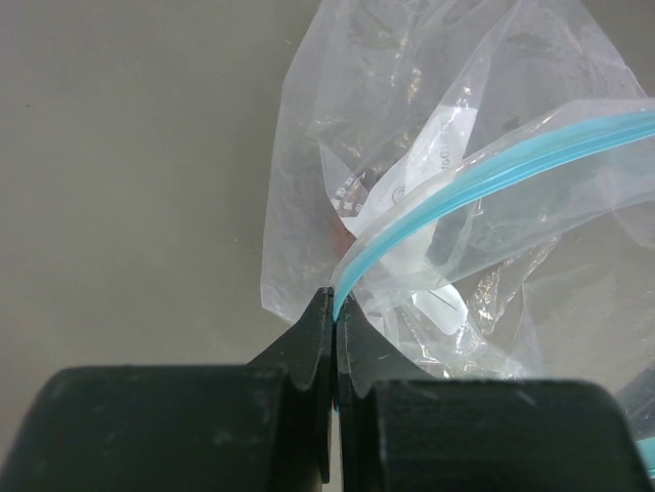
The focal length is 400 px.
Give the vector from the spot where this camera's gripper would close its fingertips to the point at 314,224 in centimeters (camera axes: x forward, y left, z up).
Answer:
(12.0, 1.3, 3.4)

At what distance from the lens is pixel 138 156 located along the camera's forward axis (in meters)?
0.258

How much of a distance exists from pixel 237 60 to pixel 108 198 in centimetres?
12.3

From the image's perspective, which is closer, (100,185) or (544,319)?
(100,185)

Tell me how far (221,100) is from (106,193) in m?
0.096

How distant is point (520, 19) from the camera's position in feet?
0.872

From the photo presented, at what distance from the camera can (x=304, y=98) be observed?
0.864 feet

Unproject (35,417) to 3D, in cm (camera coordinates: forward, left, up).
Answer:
(3.2, 2.4, -1.4)

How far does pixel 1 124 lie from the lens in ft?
0.819

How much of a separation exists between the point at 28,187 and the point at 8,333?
0.318ft

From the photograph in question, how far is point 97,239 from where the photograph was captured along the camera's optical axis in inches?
10.21

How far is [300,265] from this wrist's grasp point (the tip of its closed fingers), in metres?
0.125

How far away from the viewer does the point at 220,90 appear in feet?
0.850

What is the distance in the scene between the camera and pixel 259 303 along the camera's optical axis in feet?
0.889

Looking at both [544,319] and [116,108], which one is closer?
[116,108]

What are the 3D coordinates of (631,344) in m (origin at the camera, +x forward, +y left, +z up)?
(0.297, -0.225, -0.074)

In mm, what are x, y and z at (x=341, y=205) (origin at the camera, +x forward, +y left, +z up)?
(264, -6, 27)

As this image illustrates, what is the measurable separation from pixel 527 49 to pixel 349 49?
12.1 cm

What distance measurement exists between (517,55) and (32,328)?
371mm

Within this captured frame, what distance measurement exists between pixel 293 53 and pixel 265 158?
0.232ft

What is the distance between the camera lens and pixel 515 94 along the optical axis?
0.271 metres

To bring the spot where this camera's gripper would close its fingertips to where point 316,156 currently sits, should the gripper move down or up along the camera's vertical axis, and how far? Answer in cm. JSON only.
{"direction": "up", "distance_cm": 7.9}

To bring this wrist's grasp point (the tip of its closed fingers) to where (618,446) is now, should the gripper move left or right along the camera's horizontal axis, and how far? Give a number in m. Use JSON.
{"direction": "right", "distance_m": 0.021}

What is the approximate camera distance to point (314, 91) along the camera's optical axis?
0.263 m

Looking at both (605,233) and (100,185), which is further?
(605,233)
